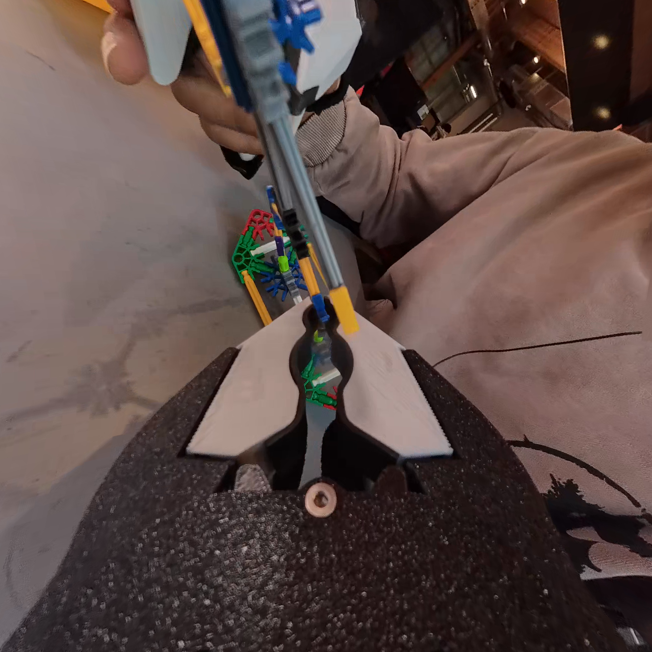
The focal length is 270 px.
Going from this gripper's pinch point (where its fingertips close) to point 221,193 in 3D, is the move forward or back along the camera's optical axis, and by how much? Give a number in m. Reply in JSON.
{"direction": "forward", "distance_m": 0.082}

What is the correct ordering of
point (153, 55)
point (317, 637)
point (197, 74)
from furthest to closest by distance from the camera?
point (197, 74), point (153, 55), point (317, 637)

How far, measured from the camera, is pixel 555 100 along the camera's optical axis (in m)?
4.275

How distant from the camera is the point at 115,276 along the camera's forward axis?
14.3 centimetres

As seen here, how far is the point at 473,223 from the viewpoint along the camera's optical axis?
0.893 feet

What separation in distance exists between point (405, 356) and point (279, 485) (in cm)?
11.6

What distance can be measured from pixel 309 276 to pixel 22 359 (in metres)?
0.115

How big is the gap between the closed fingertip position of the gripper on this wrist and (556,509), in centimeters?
20.5

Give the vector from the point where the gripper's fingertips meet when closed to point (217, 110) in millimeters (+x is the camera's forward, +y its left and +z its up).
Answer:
(6, 63, 111)

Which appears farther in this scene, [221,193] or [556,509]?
[221,193]

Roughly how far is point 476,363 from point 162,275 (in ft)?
0.786

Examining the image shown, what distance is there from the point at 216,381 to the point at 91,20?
1.029ft

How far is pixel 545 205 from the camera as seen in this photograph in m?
0.242

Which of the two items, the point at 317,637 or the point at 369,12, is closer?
the point at 317,637

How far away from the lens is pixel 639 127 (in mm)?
3367

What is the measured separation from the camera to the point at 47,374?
0.108 metres

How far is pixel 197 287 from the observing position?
6.96 inches

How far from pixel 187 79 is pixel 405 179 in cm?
27.3

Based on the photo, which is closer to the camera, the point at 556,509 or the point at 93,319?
the point at 93,319

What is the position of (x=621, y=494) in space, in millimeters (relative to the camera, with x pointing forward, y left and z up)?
(163, -176, -101)

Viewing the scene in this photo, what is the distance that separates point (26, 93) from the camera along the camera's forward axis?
0.490 ft

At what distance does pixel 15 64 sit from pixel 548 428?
39.4cm

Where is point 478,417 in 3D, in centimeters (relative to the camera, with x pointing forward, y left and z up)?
(7.3, -4.1, -2.4)

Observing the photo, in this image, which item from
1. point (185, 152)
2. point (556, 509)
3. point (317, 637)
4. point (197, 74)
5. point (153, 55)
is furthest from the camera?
point (185, 152)

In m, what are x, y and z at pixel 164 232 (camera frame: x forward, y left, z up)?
(0.176, 0.104, 0.061)

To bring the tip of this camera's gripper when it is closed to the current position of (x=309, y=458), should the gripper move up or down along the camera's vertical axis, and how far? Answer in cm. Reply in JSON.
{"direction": "down", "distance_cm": 10.3}

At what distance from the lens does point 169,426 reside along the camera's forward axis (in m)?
0.069
